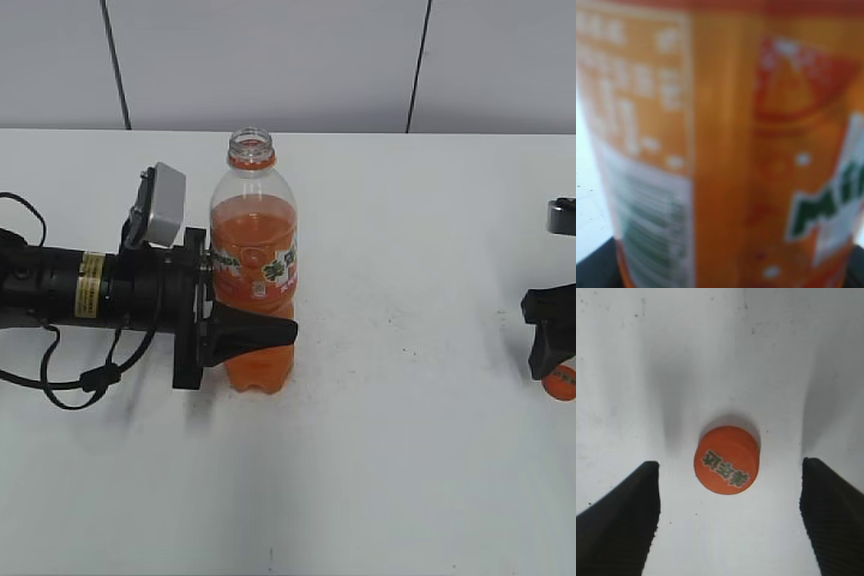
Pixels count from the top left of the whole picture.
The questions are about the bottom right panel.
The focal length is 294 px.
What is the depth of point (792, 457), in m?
0.133
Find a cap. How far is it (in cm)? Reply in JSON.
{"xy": [727, 460], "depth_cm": 12.4}
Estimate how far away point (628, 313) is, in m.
0.115
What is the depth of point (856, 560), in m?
0.074
